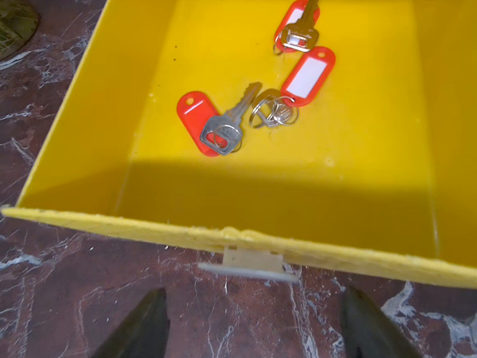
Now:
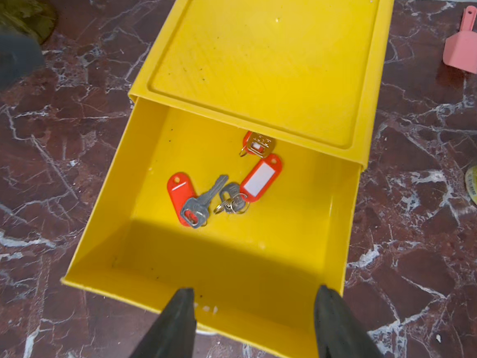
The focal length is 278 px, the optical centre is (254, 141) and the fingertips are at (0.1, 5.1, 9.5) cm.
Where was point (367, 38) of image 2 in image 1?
out of view
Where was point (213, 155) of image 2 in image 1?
[236, 64]
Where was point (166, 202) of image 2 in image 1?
[178, 131]
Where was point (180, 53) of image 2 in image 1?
out of view
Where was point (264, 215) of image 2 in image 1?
[324, 121]
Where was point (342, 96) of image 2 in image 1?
out of view
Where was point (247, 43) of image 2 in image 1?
out of view
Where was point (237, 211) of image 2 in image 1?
[283, 122]
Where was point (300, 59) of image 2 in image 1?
out of view
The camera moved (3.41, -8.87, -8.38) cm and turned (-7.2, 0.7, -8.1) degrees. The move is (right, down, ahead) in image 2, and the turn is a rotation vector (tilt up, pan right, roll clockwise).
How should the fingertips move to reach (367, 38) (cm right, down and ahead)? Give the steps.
In image 1: out of view, so can't triangulate
Depth by eye: about 23.3 cm
Right of the camera: about 9.6 cm
Down from the camera: about -8.1 cm
From the fingertips = (right, down, depth) - fingertips = (9.6, -8.1, 23.3) - (0.1, 5.1, 9.5) = (9.5, -13.2, 13.8) cm
Between the fingers? no
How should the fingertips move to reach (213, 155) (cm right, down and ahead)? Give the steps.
In image 1: (236, 64)
Lens distortion: small
Corrected for the turn = (236, 64) rotated by (7.2, -0.7, 8.1) degrees = (246, 23)
Disparity in y = 23 - 155 = -132 px
Pixels from centre = 23 - 141 = -118 px
Depth = (focal length * move down - pixels from centre * move ahead) / disparity = (278 * (-8.87) - (-118) * (-8.38)) / (-132) = (-2465.86 - 988.84) / (-132) = -3454.7 / (-132) = 26.2 cm
Right of the camera = (x - centre x) * depth / focal length = (213 - 254) * 26.2 / 278 = -3.9 cm
Down from the camera = (y - centre y) * depth / focal length = (155 - 141) * 26.2 / 278 = 1.3 cm
From the fingertips = (right, down, depth) - fingertips = (-3.9, 1.3, 26.2) - (0.1, 5.1, 9.5) = (-4.0, -3.8, 16.7) cm
Between the fingers? no
